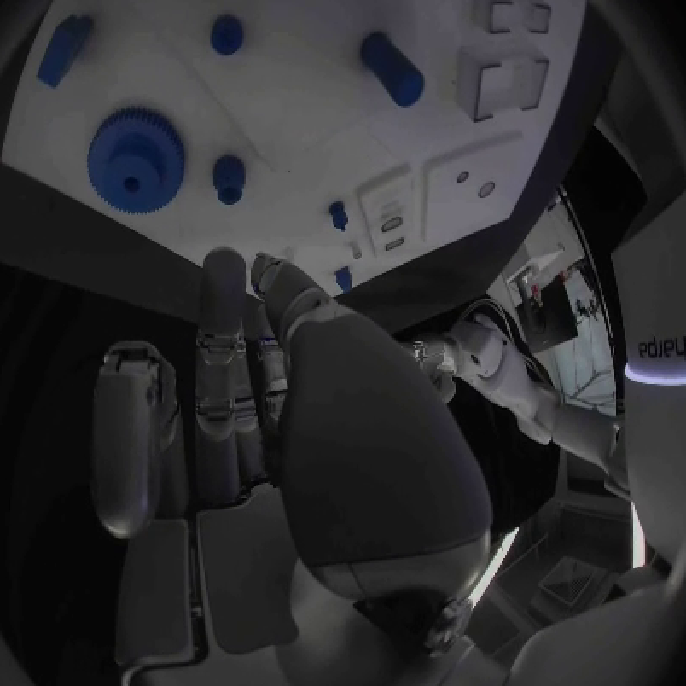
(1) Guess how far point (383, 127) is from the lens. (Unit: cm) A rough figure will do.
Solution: Approx. 14 centimetres
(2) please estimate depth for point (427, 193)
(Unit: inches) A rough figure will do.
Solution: Approx. 8 inches
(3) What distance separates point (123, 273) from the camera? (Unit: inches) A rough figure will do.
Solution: Approx. 6 inches
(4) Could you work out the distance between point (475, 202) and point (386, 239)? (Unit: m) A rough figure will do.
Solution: Approx. 0.12 metres
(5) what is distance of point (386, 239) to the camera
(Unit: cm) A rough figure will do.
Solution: Approx. 26 centimetres
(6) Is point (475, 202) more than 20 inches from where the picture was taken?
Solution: No
